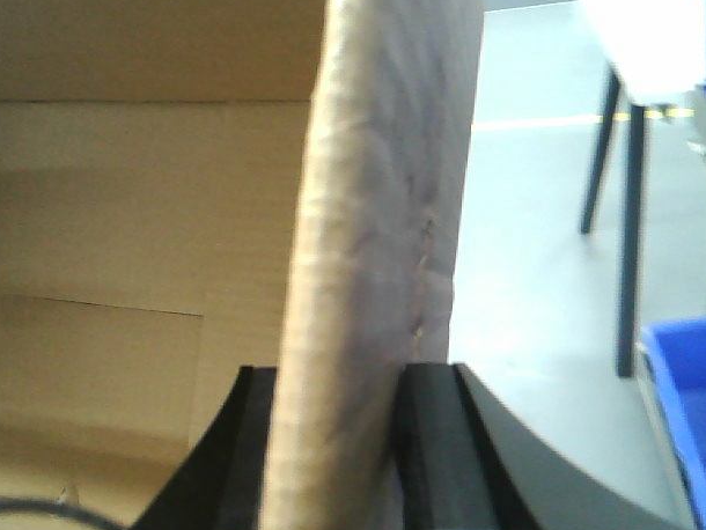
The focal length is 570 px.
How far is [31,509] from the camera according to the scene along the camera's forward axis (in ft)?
1.04

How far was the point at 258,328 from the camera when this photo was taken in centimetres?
33.0

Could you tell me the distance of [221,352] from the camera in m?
0.33

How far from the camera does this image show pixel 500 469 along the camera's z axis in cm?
7.8

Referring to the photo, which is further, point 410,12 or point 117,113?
point 117,113

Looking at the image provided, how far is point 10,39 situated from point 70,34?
0.04 metres

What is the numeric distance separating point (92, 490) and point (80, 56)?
23.5 centimetres

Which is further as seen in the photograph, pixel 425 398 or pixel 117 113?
pixel 117 113

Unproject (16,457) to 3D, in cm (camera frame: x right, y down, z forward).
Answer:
(-19.9, 11.4, 35.0)

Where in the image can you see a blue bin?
(683, 405)

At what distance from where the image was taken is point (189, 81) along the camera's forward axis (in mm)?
316

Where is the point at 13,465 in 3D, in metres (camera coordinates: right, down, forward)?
(-0.199, 0.118, 0.347)

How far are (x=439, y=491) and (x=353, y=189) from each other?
0.136 ft

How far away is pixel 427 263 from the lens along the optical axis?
0.453ft

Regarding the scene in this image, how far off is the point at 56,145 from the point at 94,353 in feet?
0.45

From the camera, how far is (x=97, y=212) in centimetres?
36.5

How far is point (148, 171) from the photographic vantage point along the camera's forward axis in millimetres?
357

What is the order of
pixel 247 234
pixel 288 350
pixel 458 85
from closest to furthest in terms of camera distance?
pixel 288 350, pixel 458 85, pixel 247 234
